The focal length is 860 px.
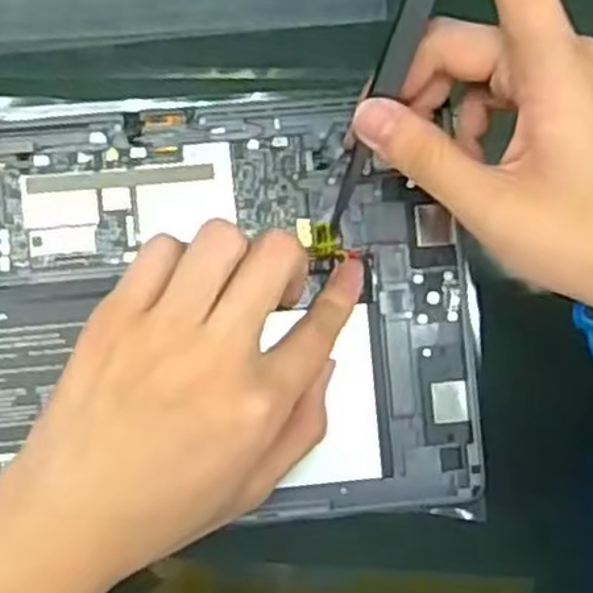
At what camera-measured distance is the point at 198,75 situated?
1.454 ft

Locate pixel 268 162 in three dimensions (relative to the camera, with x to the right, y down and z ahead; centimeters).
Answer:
(-1.2, -5.3, 35.3)

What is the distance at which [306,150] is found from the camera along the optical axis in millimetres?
355

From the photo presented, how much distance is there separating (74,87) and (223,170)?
129 mm

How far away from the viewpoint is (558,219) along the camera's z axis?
299 millimetres

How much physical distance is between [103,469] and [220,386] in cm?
4.7

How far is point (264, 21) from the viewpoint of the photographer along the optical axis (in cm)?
44.2

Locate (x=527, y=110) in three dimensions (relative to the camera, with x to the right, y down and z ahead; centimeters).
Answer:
(7.6, -6.1, 29.4)

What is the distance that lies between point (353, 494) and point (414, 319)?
2.96 inches

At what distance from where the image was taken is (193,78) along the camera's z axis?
443 mm

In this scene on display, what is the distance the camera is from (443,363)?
0.35 m

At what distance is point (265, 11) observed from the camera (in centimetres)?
44.1

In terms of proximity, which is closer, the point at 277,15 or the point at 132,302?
the point at 132,302

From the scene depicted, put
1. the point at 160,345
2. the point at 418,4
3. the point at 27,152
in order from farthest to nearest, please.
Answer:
the point at 27,152 → the point at 418,4 → the point at 160,345

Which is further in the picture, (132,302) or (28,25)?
(28,25)

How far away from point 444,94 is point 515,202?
62 millimetres

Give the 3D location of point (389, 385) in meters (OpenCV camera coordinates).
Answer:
(0.038, 0.036, 0.350)

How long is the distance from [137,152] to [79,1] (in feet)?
0.43

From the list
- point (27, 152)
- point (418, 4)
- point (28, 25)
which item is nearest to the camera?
point (418, 4)

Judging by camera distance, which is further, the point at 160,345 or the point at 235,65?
the point at 235,65

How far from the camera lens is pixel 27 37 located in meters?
0.43

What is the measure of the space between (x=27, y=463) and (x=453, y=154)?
0.18 metres

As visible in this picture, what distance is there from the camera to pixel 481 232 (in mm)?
307
